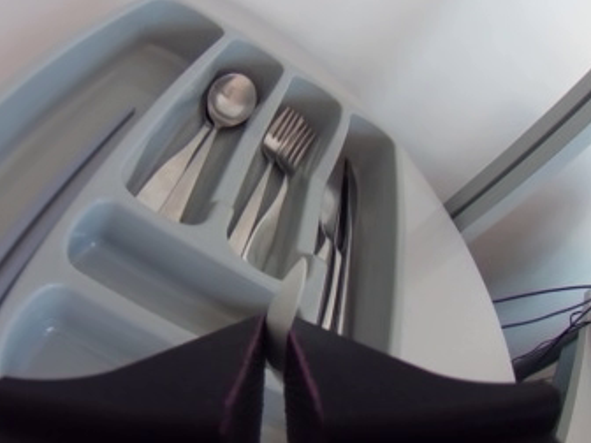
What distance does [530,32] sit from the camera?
531mm

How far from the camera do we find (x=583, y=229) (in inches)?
31.60

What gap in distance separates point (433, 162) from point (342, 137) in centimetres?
46.6

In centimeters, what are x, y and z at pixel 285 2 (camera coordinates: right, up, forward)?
(-1.2, 34.2, 55.8)

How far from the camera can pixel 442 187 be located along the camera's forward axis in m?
0.784

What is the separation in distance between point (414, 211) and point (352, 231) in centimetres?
14.2

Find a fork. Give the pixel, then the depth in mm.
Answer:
(287, 141), 357 mm

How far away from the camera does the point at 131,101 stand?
295 mm

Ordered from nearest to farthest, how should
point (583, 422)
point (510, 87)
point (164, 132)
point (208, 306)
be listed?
point (208, 306), point (164, 132), point (583, 422), point (510, 87)

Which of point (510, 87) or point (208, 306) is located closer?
point (208, 306)

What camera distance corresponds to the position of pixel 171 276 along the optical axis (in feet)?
0.673

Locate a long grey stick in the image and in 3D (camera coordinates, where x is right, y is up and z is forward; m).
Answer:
(58, 187), at (-0.143, 0.021, 0.211)

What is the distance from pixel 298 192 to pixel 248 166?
49mm

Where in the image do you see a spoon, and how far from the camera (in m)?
(227, 99), 0.335 m

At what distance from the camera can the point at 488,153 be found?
2.343ft

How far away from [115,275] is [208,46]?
0.244 metres

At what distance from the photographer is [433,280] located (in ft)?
1.277

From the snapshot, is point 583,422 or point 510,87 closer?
point 583,422

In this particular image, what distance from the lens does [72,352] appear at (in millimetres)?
165

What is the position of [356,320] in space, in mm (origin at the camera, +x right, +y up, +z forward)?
(42, -69, 269)
